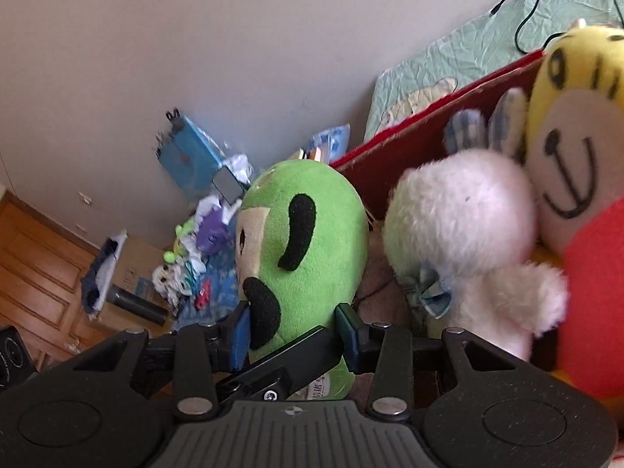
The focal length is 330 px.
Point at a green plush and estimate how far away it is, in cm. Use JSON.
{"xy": [302, 223], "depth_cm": 12.3}
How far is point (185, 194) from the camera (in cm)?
96.7
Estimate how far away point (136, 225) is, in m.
1.576
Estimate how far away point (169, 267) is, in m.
1.029
